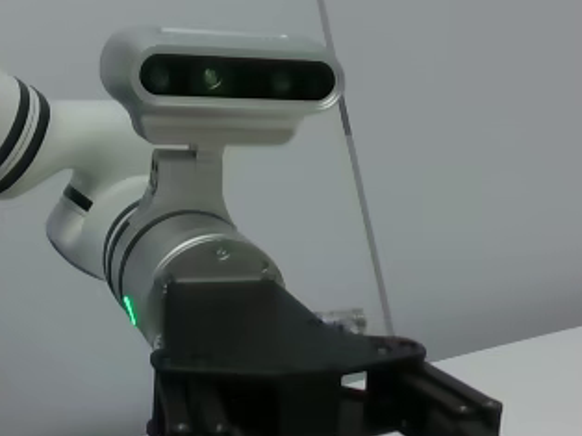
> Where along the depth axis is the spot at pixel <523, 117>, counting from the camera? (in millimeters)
892 mm
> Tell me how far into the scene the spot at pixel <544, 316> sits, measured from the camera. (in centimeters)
92.6 cm
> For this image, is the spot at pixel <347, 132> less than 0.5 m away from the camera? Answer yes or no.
No
